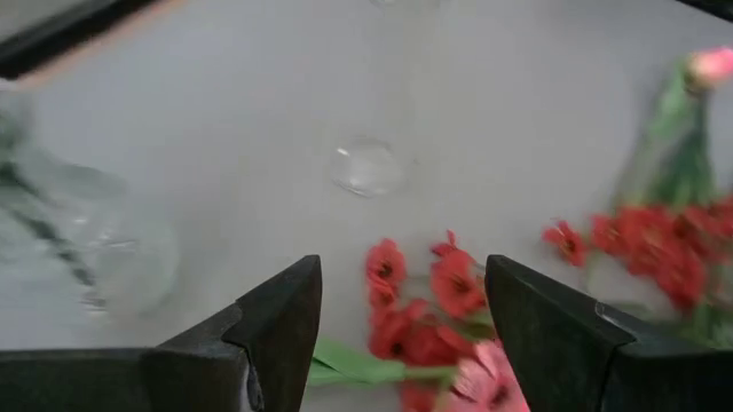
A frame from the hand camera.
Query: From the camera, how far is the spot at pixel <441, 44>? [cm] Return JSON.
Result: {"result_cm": 37.6}
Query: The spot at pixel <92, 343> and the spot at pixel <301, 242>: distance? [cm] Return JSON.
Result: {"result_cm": 13.2}
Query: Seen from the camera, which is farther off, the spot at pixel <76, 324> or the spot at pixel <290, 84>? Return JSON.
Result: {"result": "spot at pixel <290, 84>"}
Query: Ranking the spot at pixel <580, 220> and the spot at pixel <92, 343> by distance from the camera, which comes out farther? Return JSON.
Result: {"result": "spot at pixel <580, 220>"}
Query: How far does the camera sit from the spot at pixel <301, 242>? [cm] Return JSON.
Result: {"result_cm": 25.3}
